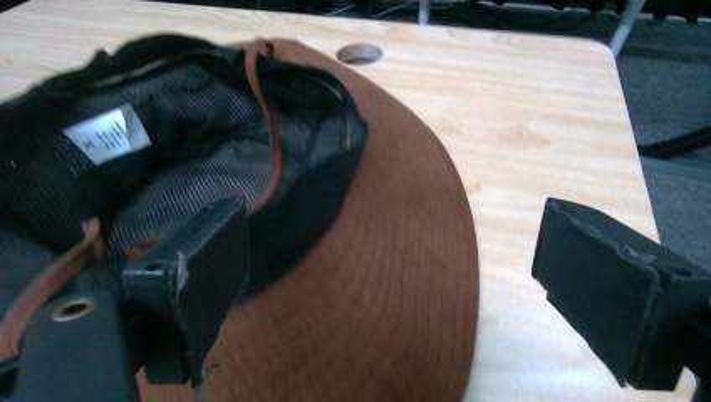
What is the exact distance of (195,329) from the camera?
0.068 m

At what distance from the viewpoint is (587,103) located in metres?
0.315

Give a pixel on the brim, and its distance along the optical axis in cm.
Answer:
(394, 277), 20.7 cm

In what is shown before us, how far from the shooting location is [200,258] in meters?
0.070

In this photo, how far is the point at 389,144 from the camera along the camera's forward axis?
0.259m

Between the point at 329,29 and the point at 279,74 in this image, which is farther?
the point at 329,29

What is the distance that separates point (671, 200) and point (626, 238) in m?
1.223

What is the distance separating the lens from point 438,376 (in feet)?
0.565

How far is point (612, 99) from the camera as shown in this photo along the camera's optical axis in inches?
12.40

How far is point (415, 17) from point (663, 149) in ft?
4.035

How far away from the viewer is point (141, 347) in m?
0.063

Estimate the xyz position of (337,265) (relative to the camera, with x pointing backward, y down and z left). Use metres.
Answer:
(-0.213, 0.038, 0.010)

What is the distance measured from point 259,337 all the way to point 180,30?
437 mm

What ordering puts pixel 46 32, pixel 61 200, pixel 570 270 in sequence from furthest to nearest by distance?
pixel 46 32
pixel 61 200
pixel 570 270

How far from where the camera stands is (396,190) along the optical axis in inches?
9.27

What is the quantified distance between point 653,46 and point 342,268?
196.9 centimetres

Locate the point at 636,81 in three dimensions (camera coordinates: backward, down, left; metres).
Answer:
(-1.366, -0.452, -1.064)

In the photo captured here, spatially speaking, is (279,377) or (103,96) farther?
(103,96)
